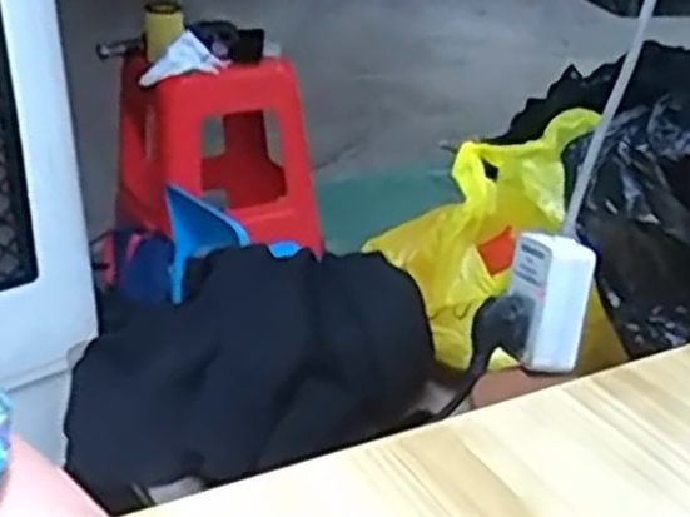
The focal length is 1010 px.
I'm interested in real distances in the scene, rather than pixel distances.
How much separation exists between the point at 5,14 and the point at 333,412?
0.646 meters

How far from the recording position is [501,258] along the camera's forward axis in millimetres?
976

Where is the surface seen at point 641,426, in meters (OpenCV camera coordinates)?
(0.169, 0.096, 0.561)

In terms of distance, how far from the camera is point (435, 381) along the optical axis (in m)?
0.933

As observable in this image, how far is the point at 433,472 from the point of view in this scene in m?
0.527

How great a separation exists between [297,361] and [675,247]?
1.069 feet

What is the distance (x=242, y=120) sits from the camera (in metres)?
2.528

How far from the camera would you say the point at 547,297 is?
67.3 cm

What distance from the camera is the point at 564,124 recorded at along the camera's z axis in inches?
41.15

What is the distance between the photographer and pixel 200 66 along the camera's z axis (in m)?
2.163

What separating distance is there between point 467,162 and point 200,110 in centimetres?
131.3

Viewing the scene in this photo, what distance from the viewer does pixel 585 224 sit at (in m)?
0.679

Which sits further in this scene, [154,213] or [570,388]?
[154,213]

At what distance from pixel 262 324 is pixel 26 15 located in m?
0.533

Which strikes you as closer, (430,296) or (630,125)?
(630,125)

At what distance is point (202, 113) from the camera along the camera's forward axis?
84.36 inches

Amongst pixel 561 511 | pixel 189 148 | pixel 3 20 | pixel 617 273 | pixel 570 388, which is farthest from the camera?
pixel 189 148

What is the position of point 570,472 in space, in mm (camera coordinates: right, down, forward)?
(119, 113, 525)

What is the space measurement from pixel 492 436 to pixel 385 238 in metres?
0.551

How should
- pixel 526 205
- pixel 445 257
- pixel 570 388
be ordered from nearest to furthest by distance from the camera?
pixel 570 388, pixel 526 205, pixel 445 257

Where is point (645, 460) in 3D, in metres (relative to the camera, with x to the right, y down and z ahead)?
(0.162, 0.109, 0.531)

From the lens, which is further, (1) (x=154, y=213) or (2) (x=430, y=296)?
(1) (x=154, y=213)

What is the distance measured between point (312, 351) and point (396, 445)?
293 millimetres
